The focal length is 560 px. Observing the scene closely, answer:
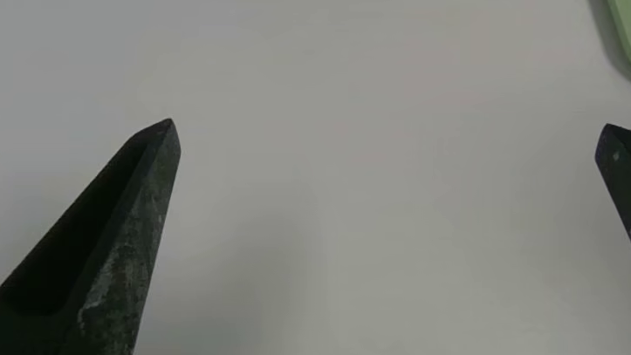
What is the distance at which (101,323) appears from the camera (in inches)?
3.38

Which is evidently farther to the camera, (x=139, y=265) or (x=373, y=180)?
(x=373, y=180)

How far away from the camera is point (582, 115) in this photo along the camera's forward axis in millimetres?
317

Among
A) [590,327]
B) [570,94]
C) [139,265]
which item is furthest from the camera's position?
[570,94]

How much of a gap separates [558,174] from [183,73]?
0.231 meters

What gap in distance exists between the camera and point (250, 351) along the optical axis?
286mm

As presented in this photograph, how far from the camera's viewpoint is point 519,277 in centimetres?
28.7

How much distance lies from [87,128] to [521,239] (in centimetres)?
25.8

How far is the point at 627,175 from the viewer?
0.114 m

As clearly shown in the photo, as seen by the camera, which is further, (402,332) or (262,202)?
(262,202)

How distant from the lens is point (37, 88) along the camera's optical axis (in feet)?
1.175

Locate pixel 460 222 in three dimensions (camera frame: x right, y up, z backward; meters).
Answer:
(0.078, -0.024, -0.301)

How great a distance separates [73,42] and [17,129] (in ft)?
0.219

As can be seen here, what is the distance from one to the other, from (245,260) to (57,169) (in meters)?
0.127

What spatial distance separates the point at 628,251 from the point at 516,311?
0.227ft

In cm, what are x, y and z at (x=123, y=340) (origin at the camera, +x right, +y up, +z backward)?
(-3.1, -2.7, -9.5)

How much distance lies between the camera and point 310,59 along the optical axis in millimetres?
348

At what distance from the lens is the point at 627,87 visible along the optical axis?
322 mm

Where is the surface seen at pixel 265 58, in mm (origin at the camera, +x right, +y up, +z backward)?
(-30, 74, -351)

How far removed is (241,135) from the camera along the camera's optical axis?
13.09 inches

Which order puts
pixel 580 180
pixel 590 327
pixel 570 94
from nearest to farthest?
pixel 590 327 → pixel 580 180 → pixel 570 94

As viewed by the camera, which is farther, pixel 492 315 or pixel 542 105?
pixel 542 105
